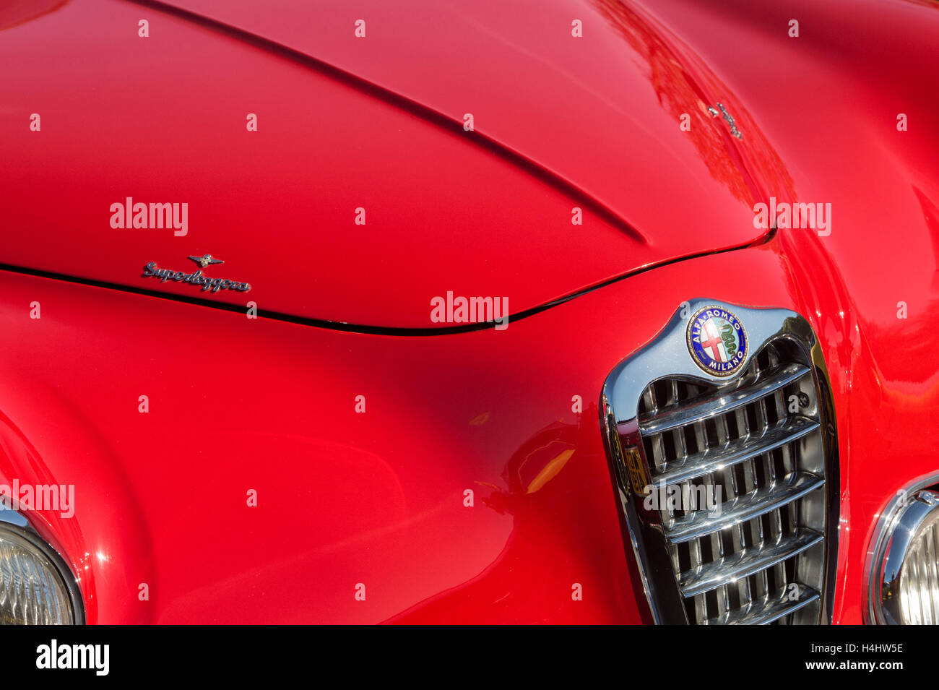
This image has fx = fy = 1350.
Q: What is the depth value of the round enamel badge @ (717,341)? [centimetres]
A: 127.0 centimetres
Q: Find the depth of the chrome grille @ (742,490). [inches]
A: 50.7 inches
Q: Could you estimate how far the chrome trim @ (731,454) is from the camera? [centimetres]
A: 127.1 centimetres
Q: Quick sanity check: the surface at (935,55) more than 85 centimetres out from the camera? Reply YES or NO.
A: YES
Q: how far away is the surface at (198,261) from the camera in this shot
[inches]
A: 50.9 inches
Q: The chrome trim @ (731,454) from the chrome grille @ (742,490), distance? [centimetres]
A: 4.2 centimetres
